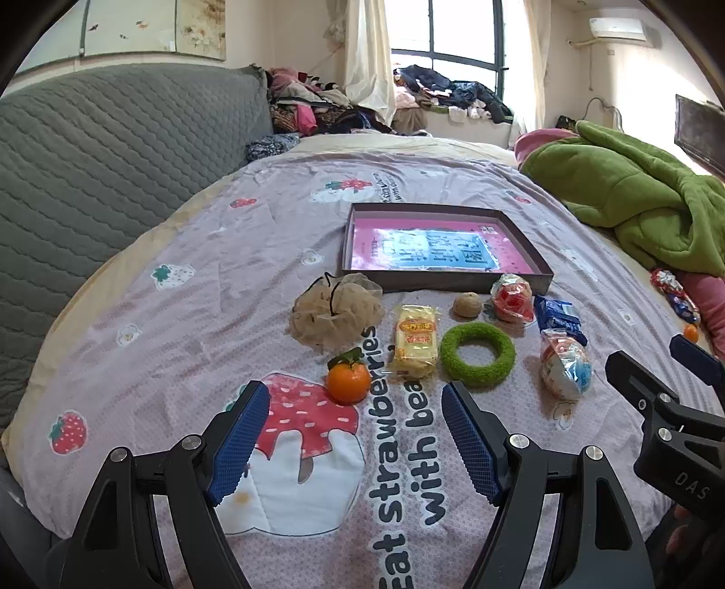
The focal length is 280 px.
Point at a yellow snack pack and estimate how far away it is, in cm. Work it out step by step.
Position in the image: (416, 340)
Opposite edges: (394, 339), (437, 344)
Size in pixels = sqrt((437 - 394)^2 + (344 - 339)^2) = 43 px
True size ≈ 4.0 cm
Depth = focal length * true size / size in pixels = 280 * 4.0 / 43 = 26.0 cm
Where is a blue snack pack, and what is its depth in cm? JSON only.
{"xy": [558, 317], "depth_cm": 26.8}
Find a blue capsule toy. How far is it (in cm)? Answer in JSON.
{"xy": [566, 369], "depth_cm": 18.6}
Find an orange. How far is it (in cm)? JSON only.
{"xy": [348, 381], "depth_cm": 22.7}
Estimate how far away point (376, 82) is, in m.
1.823
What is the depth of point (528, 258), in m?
0.391
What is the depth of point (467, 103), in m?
2.108
